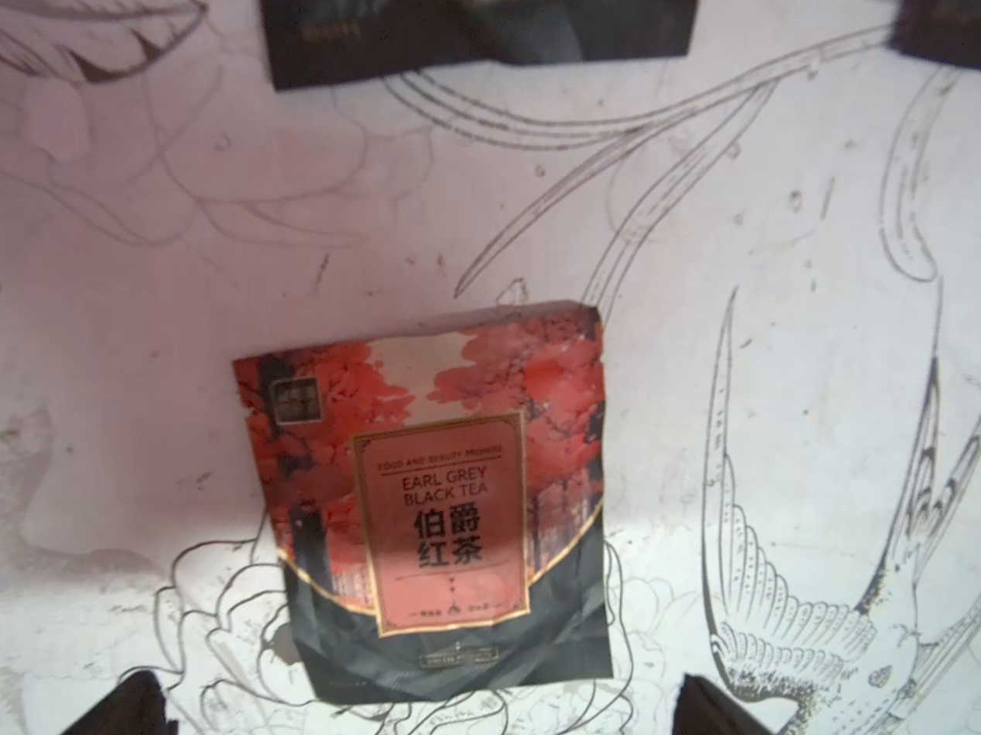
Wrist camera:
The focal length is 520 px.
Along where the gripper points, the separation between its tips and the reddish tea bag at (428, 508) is 3.8 cm.
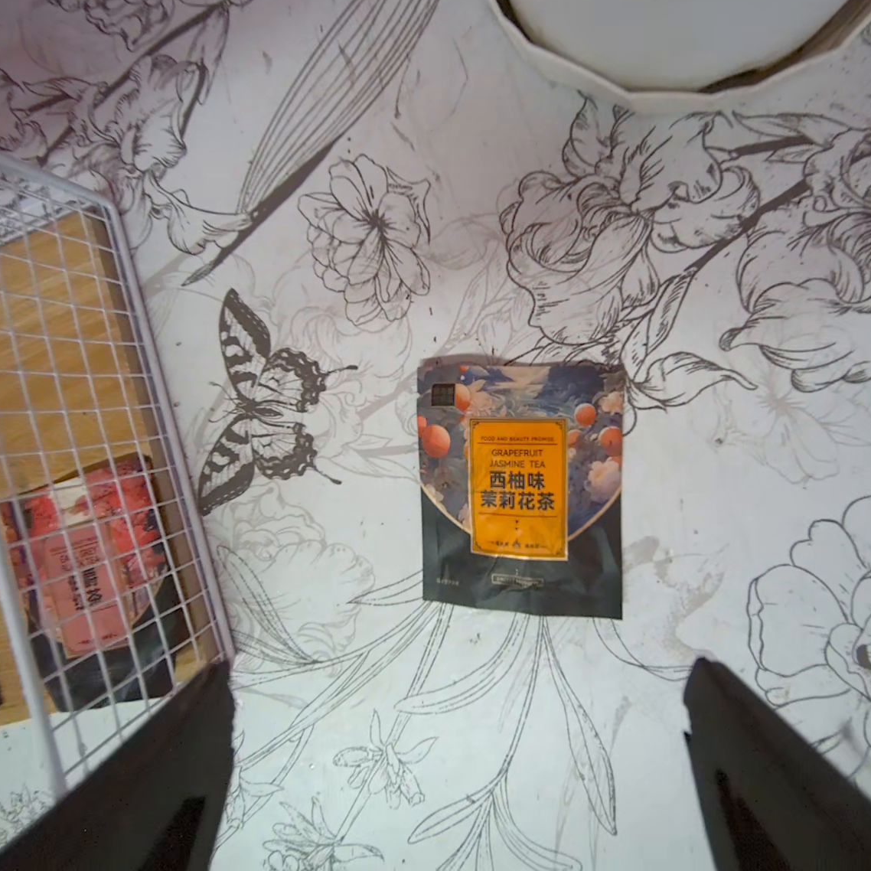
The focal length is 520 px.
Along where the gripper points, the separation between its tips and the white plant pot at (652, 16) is 10.7 cm.
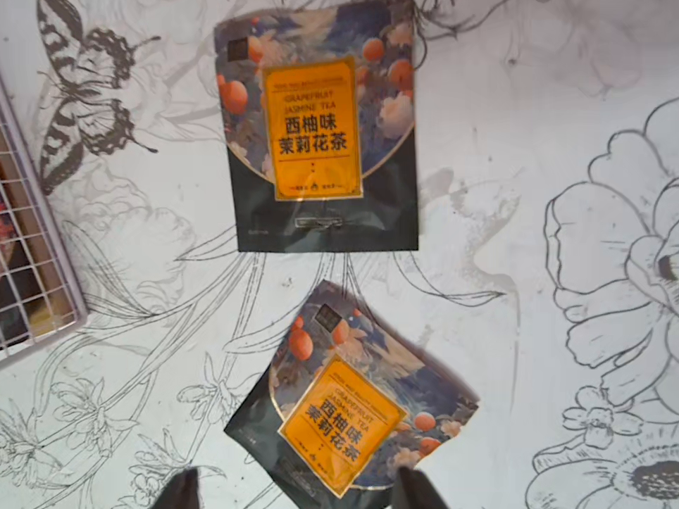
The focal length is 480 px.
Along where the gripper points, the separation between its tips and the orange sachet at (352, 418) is 8.3 cm.
